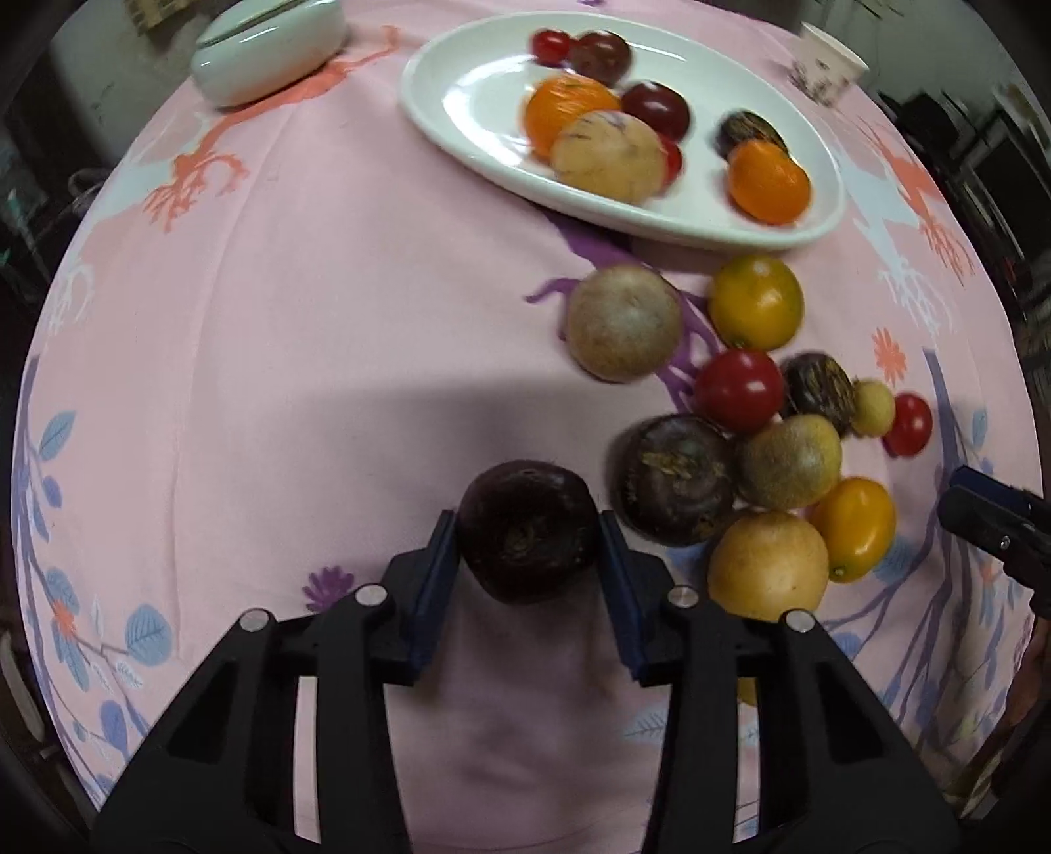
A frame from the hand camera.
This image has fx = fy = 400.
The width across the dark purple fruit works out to 0.039 meters.
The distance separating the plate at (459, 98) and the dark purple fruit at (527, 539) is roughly 0.222 meters.
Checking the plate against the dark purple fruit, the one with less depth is the dark purple fruit.
